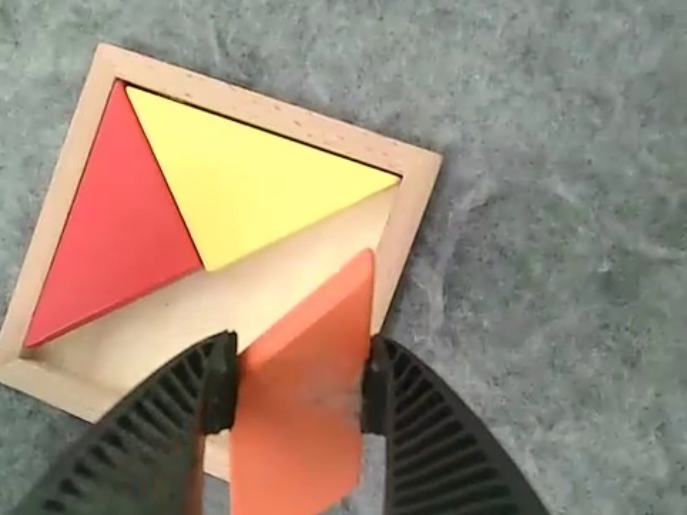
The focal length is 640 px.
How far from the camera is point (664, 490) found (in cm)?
20.1

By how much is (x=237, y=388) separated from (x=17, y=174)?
0.495 feet

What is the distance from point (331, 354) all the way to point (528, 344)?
0.329 feet

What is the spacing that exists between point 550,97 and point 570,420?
0.101 m

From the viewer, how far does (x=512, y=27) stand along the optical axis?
8.01 inches

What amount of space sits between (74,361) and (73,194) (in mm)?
58

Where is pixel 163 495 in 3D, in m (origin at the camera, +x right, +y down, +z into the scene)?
(-0.024, 0.032, 0.086)

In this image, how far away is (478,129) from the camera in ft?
0.673

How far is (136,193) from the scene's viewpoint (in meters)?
0.209

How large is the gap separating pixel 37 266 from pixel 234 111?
0.085 m

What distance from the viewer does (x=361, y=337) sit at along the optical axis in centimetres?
12.5

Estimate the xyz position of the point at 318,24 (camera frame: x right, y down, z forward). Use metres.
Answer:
(-0.008, -0.077, 0.212)

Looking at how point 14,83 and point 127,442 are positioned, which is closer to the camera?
point 127,442

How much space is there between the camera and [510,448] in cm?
20.6

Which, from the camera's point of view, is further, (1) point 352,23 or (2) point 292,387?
(1) point 352,23

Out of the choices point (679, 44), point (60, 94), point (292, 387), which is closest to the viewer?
point (292, 387)

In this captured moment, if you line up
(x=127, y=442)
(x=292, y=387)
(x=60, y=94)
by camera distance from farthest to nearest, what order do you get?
(x=60, y=94) > (x=292, y=387) > (x=127, y=442)

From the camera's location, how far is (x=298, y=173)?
0.673ft

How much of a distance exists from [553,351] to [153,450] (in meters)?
0.144

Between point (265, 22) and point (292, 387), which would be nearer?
point (292, 387)

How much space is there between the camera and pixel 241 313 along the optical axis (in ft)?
0.703

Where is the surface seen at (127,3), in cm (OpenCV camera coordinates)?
(-7.4, -8.7, 22.0)

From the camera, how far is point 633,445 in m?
0.201
